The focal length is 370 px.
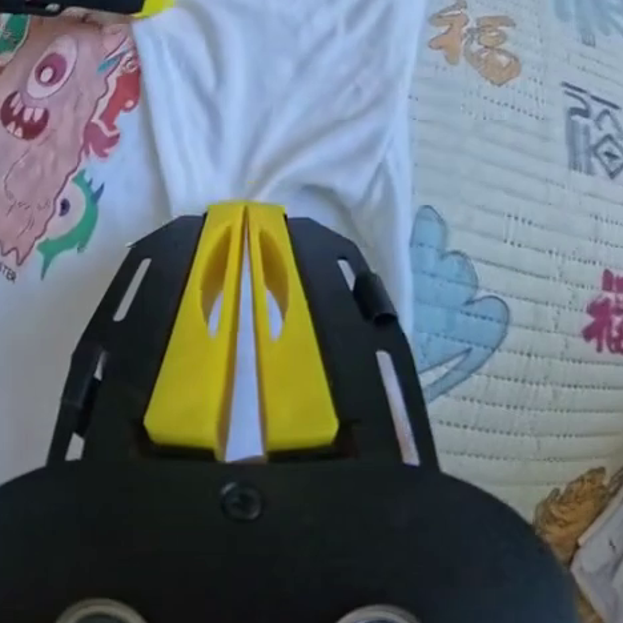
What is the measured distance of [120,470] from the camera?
0.052m

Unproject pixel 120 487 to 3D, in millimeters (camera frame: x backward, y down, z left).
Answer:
(-50, 28, 27)

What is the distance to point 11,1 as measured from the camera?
0.322 feet

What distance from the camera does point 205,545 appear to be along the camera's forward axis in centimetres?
4.7

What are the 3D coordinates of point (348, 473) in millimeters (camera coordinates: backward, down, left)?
(-58, 25, -6)

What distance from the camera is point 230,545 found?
0.048 meters

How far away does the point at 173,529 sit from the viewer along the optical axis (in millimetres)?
48

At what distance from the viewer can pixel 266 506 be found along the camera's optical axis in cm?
5.3

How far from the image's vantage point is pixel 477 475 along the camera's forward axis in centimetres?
16.7

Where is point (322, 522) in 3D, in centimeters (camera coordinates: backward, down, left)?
(-5.2, 3.1, -0.3)

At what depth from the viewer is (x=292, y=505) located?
0.053 m

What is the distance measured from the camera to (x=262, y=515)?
0.169 ft
